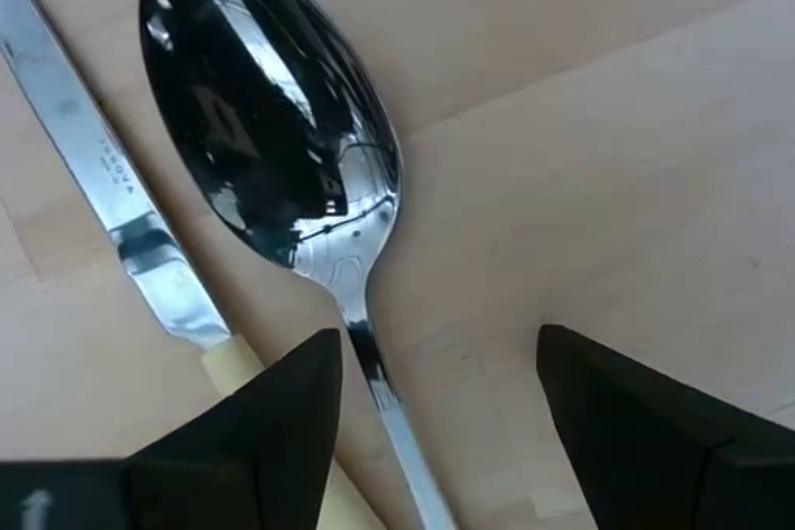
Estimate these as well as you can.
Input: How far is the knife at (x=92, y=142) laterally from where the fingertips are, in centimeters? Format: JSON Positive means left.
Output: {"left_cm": 7.2}
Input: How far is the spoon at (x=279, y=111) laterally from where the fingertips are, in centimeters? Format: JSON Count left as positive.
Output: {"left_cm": 3.0}
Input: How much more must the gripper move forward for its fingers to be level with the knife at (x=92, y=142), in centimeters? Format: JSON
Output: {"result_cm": 1.0}
